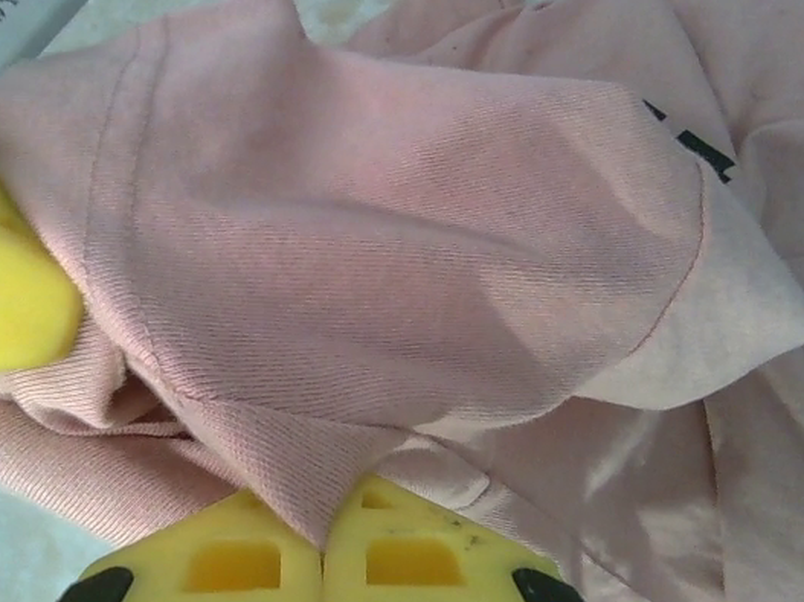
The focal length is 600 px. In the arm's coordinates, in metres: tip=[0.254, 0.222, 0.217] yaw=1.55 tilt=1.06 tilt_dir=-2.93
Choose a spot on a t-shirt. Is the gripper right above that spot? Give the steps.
T-shirt: at (368, 256)
Going straight down, the gripper lands at: (326, 504)
Gap right in the image: about 0.014 m
Gap up in the image: about 0.032 m
Image right, in the arm's axes = (cos(yaw), sin(yaw)) = (cos(1.55), sin(1.55)) = (0.021, 1.000)
Image up, in the arm's axes = (-sin(yaw), cos(yaw)) = (-1.000, 0.021)
Move = gap right * image right + gap up * image up = 0.014 * (0.021, 1.000) + 0.032 * (-1.000, 0.021) = (-0.032, 0.015) m
New position = tip + move = (0.254, 0.222) + (-0.032, 0.015) = (0.222, 0.237) m
Distance to move = sqrt((-0.032)^2 + 0.015^2) = 0.035 m
Lined up (within 0.02 m)? 0.035 >= 0.02, so no
